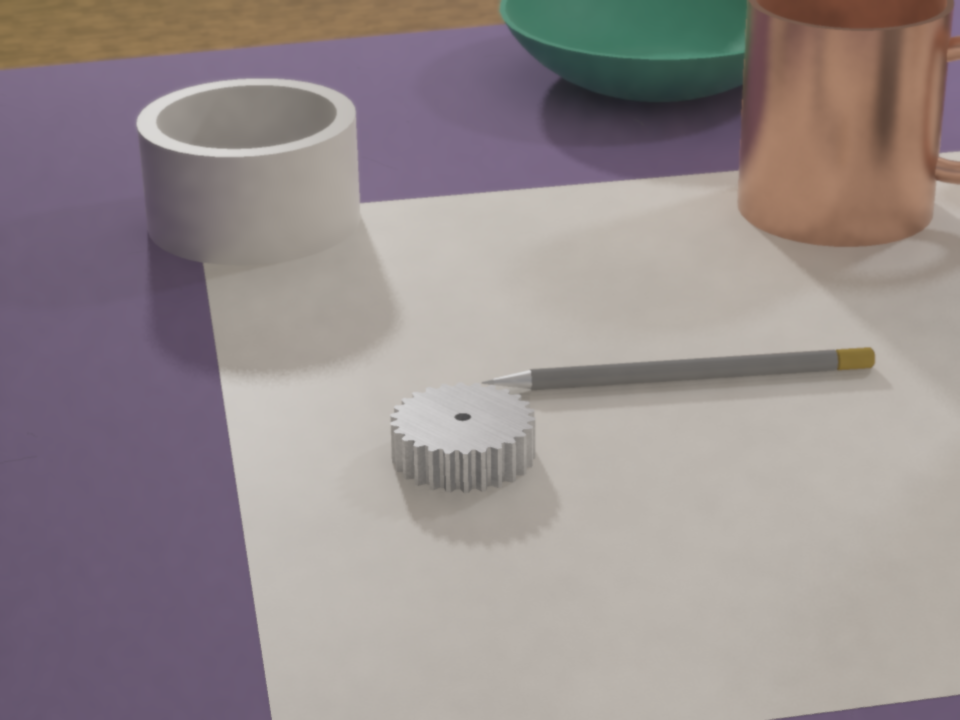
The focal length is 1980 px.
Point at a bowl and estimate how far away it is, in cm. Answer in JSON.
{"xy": [635, 38], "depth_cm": 104.7}
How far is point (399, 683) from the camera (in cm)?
56.5
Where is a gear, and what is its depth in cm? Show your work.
Position in the image: (463, 437)
Endpoints: (391, 437), (535, 437)
Span in the image = 535 − 391 = 144 px
Real span ≈ 4.8 cm
Distance = focal length × real span ÷ span in the image = 1980 × 4.8 ÷ 144 = 66.0 cm
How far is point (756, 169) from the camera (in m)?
0.83
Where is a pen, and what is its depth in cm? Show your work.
Position in the image: (689, 369)
Endpoints: (481, 382), (875, 357)
Span in the image = √((875 − 481)² + (382 − 357)²) = 395 px
Real span ≈ 14.4 cm
Distance = focal length × real span ÷ span in the image = 1980 × 14.4 ÷ 395 = 72.2 cm
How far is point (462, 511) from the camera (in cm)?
64.5
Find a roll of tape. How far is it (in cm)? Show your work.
Position in the image: (250, 185)
Endpoints: (142, 177), (357, 166)
Span in the image = √((357 − 142)² + (177 − 166)²) = 215 px
Real span ≈ 8.9 cm
Distance = focal length × real span ÷ span in the image = 1980 × 8.9 ÷ 215 = 82.0 cm
